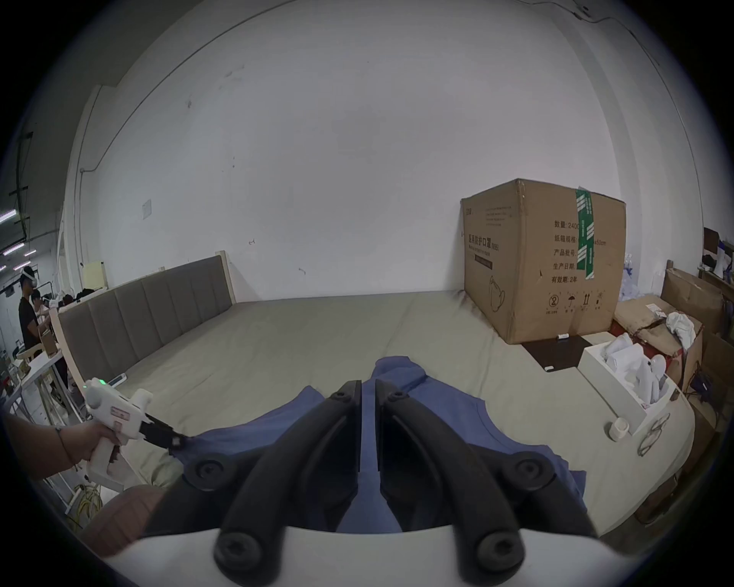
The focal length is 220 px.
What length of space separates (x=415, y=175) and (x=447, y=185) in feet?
0.566

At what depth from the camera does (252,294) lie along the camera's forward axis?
4.462 feet

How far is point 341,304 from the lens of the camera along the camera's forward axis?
3.619ft

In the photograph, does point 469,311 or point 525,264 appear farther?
point 469,311

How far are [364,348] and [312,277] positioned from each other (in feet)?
2.373

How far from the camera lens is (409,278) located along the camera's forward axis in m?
1.185

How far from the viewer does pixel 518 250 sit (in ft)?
1.659

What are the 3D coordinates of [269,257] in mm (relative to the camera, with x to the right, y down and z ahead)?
(-607, -231, 1263)

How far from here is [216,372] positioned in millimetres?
565

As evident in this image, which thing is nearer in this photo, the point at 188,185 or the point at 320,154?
the point at 320,154

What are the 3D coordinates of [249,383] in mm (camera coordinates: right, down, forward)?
(-332, 252, 522)

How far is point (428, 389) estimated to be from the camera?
0.447m

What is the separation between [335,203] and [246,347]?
0.850 metres

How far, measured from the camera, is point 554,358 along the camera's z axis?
0.456m

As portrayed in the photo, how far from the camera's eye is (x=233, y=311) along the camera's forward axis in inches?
46.14

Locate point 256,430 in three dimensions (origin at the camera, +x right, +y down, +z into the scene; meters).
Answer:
(-0.232, 0.288, 0.359)

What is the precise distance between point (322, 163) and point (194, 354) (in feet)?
3.725

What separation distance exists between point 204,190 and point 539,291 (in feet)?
6.474

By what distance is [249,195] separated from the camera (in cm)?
115.7

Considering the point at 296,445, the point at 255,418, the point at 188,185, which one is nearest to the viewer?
the point at 296,445

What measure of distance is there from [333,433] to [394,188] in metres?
1.164

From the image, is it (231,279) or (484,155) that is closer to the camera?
(484,155)

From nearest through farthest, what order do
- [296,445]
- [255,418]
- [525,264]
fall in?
[296,445] < [255,418] < [525,264]
